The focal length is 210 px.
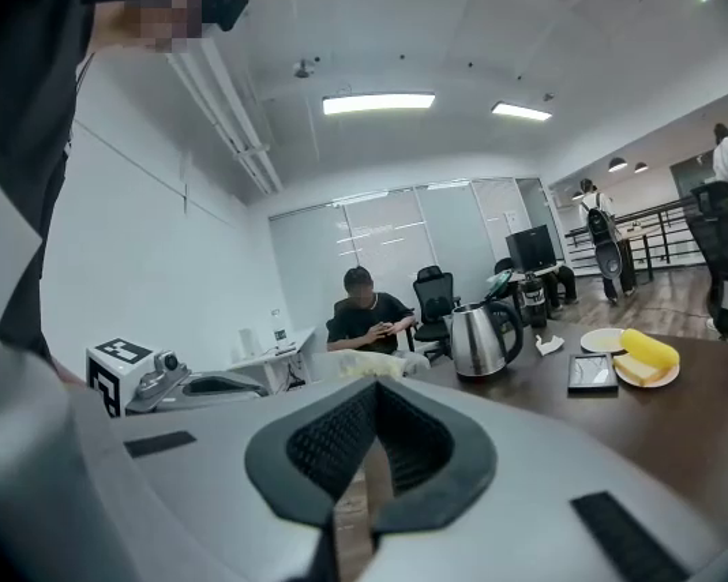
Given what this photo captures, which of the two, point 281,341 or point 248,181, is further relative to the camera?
point 248,181

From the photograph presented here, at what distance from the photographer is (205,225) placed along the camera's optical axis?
161.2cm

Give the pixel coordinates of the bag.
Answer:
(356, 364)

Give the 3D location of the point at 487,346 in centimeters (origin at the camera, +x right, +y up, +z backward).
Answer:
(32.9, -15.5, -49.3)

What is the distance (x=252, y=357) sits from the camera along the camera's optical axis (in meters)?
1.619

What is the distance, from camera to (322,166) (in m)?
2.757

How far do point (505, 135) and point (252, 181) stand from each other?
15.864 feet

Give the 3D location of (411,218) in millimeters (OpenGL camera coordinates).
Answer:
(684, 1063, -2864)

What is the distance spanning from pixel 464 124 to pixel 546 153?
2007 millimetres

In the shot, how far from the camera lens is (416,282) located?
8.552 ft

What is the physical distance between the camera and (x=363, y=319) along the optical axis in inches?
59.80

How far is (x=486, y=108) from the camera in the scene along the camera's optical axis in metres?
2.493

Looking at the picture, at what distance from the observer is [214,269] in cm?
168.5

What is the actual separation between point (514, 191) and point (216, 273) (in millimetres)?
4701

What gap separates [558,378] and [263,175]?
3100 millimetres

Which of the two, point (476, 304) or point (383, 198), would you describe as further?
point (383, 198)

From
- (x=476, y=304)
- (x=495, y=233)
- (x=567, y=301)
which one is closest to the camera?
(x=476, y=304)

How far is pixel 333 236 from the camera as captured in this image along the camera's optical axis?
9.155ft
